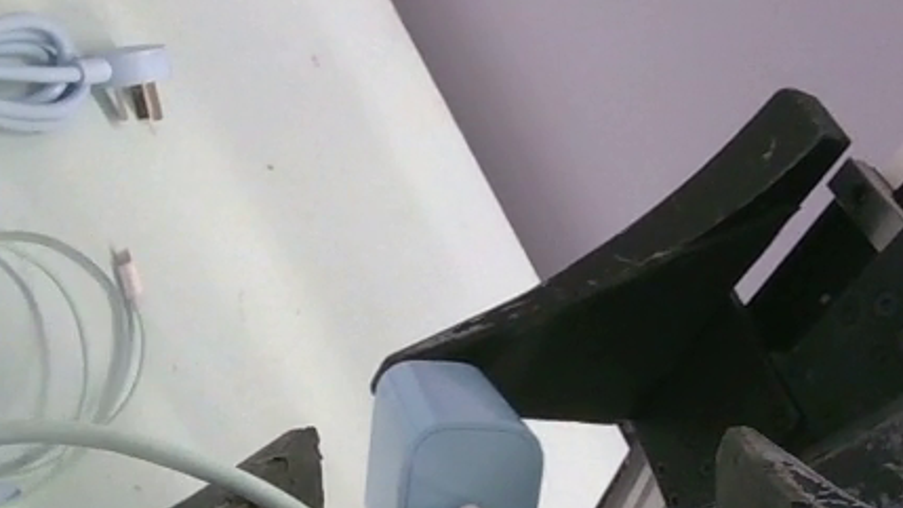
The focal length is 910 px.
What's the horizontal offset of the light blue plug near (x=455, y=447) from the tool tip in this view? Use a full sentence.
Lining my fingers up with the light blue plug near (x=455, y=447) takes a sideways move of 0.011 m left.
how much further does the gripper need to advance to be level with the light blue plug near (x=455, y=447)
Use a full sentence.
The light blue plug near (x=455, y=447) lies ahead of the gripper tips, along the gripper axis, by 0.010 m.
